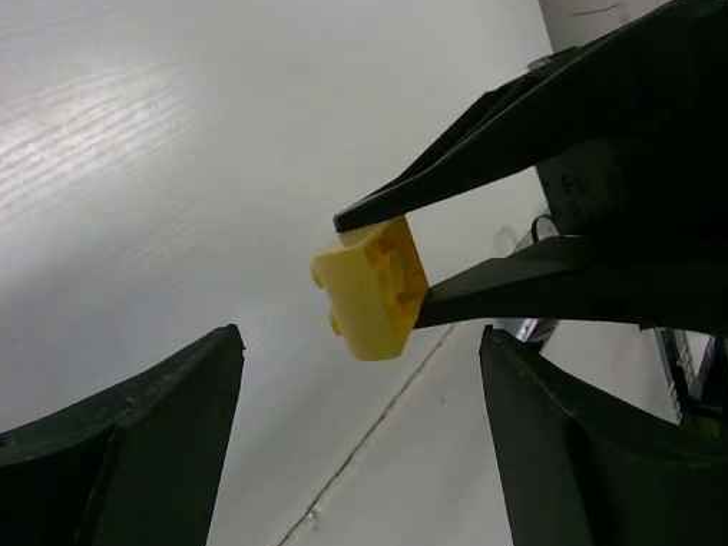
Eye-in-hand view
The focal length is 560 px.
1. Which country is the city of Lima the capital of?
Peru
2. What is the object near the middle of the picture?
It is a yellow toy building brick.
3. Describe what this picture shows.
A yellow toy brick is held between two black gripper fingers above a pale surface, with another pair of dark fingers at the bottom of the view.
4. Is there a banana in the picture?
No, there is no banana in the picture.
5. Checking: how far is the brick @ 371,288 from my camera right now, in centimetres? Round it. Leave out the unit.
15
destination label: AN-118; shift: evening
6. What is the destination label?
The destination label is AN-118.
